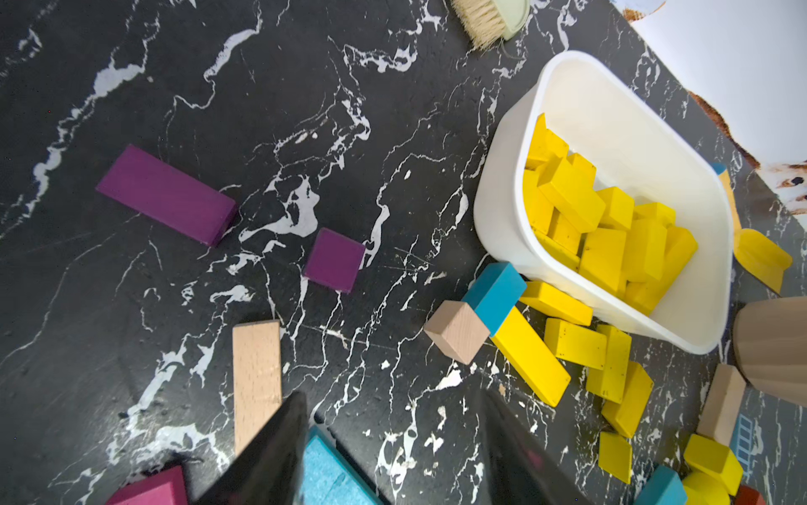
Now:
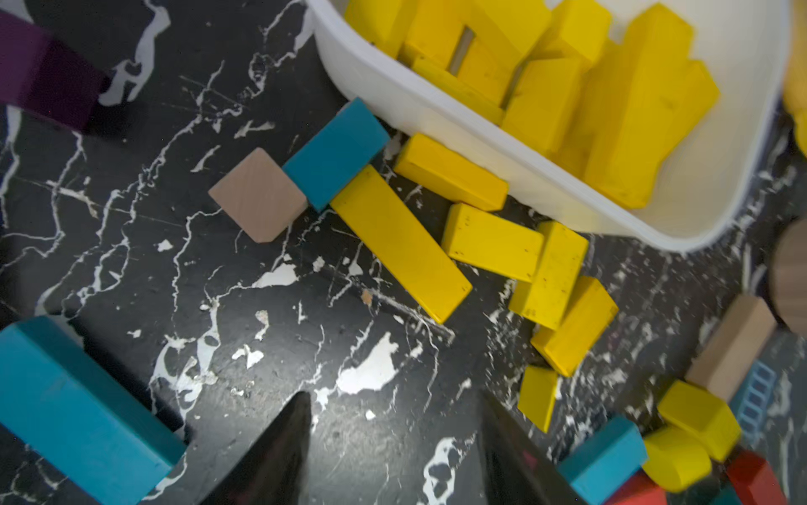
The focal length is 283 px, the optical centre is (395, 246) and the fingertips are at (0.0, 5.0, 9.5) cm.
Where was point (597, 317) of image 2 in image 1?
[643, 391]
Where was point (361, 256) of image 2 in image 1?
[497, 359]
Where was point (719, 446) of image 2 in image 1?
[732, 484]
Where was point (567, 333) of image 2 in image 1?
[627, 405]
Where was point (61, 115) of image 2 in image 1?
[337, 283]
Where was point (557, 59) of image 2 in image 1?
[610, 229]
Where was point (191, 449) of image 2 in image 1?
out of view
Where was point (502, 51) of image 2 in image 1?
[579, 224]
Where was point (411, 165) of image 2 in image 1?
[538, 301]
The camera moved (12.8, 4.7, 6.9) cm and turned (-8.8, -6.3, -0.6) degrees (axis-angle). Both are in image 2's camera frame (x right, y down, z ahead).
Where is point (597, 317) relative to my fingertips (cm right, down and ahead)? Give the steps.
Same point in image 1: (643, 391)
Lens distortion: small
Corrected for the turn = (643, 391) rotated by (8.8, 6.3, 0.6) degrees = (682, 355)
Disparity in x = 682 − 597 = 85 px
Pixels from centre = 682 − 395 = 287 px
Depth = (focal length × move right − pixels from centre × move ahead) / disparity = (283 × 12.8 − 287 × 6.9) / 85 = (3622.4 − 1980.3) / 85 = 1642.1 / 85 = 19.3 cm
Right of the camera ≈ 13.9 cm
Down from the camera ≈ 4.5 cm
Offset = (right, down, depth) − fingertips = (13.9, 4.5, 19.3) − (0.0, 5.0, 9.5) = (13.9, -0.5, 9.8) cm
Would the fingertips close on that exact spot? no
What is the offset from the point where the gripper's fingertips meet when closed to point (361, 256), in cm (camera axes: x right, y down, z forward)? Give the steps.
Same point in image 1: (497, 359)
Lens distortion: small
Corrected for the turn = (497, 359) rotated by (8.8, 6.3, 0.6) degrees = (527, 316)
Disparity in x = 527 − 361 = 166 px
Pixels from centre = 527 − 395 = 132 px
Depth = (focal length × move right − pixels from centre × move ahead) / disparity = (283 × 12.8 − 132 × 6.9) / 166 = (3622.4 − 910.8) / 166 = 2711.6 / 166 = 16.3 cm
Right of the camera = (x − centre x) × depth / focal length = (361 − 395) × 16.3 / 283 = -2.0 cm
Down from the camera = (y − centre y) × depth / focal length = (256 − 246) × 16.3 / 283 = 0.6 cm
Offset = (right, down, depth) − fingertips = (-2.0, 0.6, 16.3) − (0.0, 5.0, 9.5) = (-2.0, -4.4, 6.8) cm
Would the fingertips close on that exact spot? no
